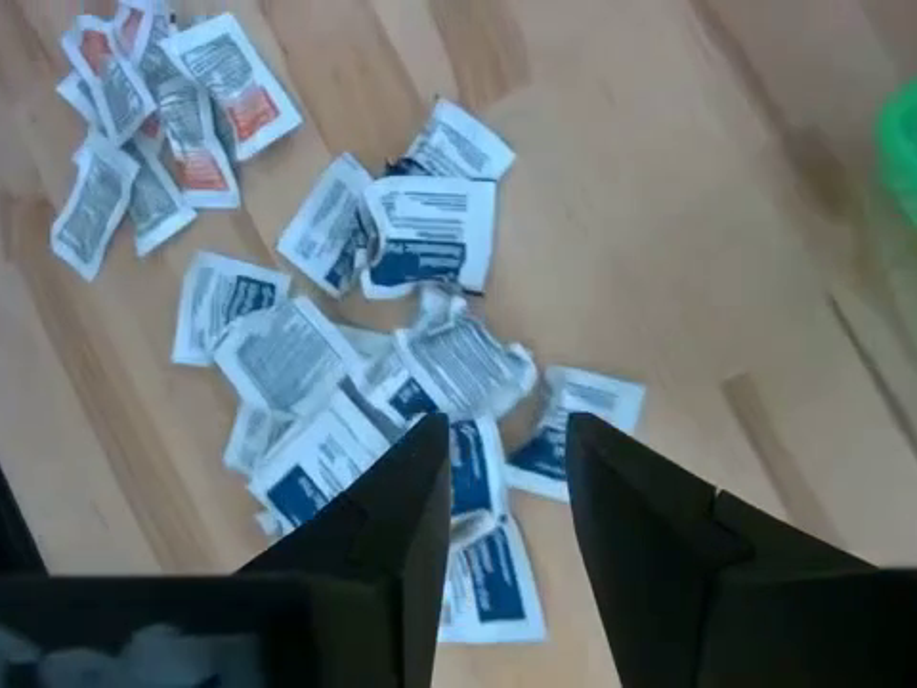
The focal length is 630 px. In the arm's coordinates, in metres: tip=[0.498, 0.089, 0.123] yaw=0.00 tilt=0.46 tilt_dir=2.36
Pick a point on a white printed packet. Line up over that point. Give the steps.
White printed packet: at (591, 392)
Going straight down, the gripper lands at: (605, 380)
Error right in the image ~ -0.005 m
Error up in the image ~ -0.005 m
Image right, in the arm's axes = (cos(yaw), sin(yaw)) = (cos(0.00), sin(0.00)) = (1.000, 0.000)
Image up, in the arm's axes = (-sin(yaw), cos(yaw)) = (0.000, 1.000)
Move = error right * image right + error up * image up = -0.005 * (1.000, 0.000) + (-0.005) * (0.000, 1.000) = (-0.005, -0.005) m
Goal = tip + move = (0.498, 0.089) + (-0.005, -0.005) = (0.493, 0.084) m
Length of the move = sqrt((-0.005)**2 + (-0.005)**2) = 0.007 m
Already lined up (within 0.02 m)? 0.007 < 0.02, so yes
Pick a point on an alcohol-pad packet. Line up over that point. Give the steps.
Alcohol-pad packet: at (490, 604)
Going straight down, the gripper lands at: (605, 380)
Error right in the image ~ -0.043 m
Error up in the image ~ -0.090 m
Image right, in the arm's axes = (cos(yaw), sin(yaw)) = (cos(0.00), sin(0.00)) = (1.000, 0.000)
Image up, in the arm's axes = (-sin(yaw), cos(yaw)) = (0.000, 1.000)
Move = error right * image right + error up * image up = -0.043 * (1.000, 0.000) + (-0.090) * (0.000, 1.000) = (-0.043, -0.090) m
Goal = tip + move = (0.498, 0.089) + (-0.043, -0.090) = (0.455, -0.001) m
Length of the move = sqrt((-0.043)**2 + (-0.090)**2) = 0.100 m
Already lined up (within 0.02 m)? 0.100 >= 0.02, so no
